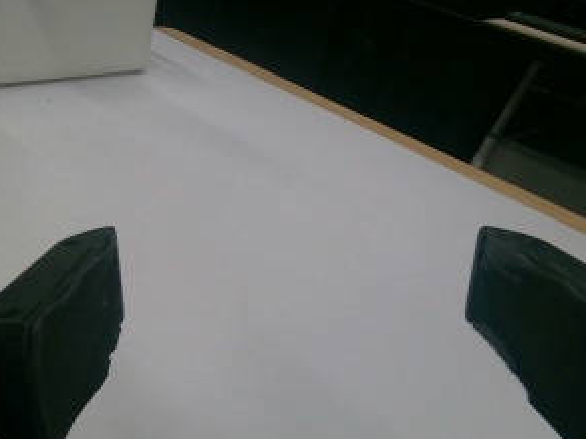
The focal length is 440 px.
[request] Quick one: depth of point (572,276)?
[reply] 7.7cm
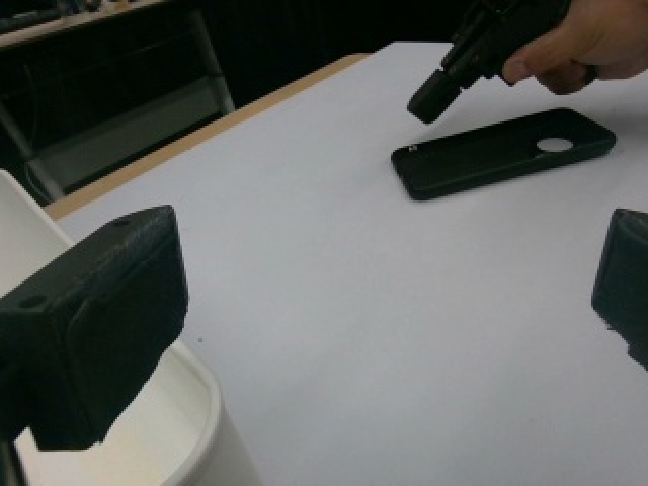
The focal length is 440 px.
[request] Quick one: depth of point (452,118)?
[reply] 44.0cm
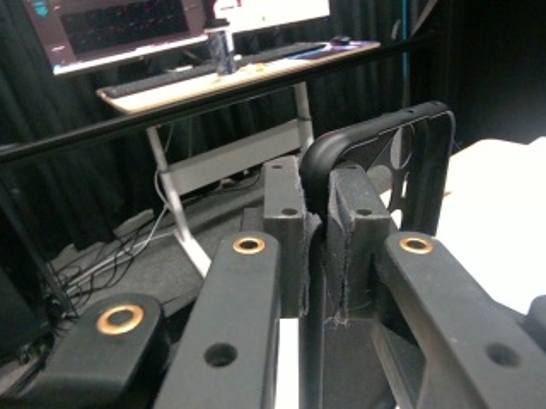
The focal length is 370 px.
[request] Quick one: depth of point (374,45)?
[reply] 136.1cm
